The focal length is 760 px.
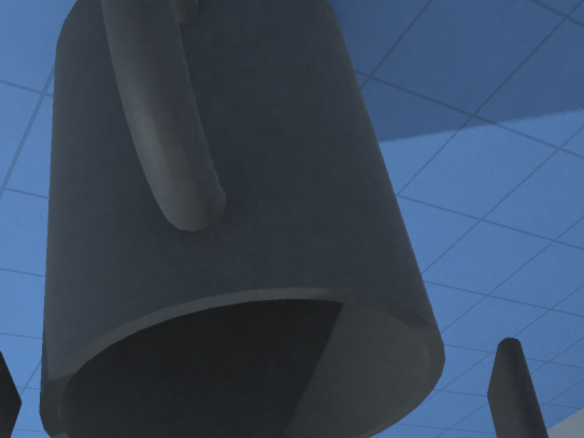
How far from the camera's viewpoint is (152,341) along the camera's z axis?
0.580 feet

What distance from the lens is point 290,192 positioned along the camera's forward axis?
12.4 cm

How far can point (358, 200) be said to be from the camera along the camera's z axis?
0.131 m

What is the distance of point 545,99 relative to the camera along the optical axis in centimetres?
22.3

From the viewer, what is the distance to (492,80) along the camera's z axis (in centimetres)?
21.4

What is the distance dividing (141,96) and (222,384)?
0.310ft

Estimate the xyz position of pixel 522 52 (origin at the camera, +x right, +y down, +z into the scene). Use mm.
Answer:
(63, -46, 207)

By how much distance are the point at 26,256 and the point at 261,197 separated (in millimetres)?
144

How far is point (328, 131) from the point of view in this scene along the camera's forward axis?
139 mm

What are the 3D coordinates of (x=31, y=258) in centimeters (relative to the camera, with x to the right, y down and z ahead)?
(-8.3, 1.3, 24.2)

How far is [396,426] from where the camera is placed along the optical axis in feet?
1.317

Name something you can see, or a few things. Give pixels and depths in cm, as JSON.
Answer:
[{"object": "mug", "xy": [216, 243], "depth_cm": 11.6}]

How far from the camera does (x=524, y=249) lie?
0.286 meters
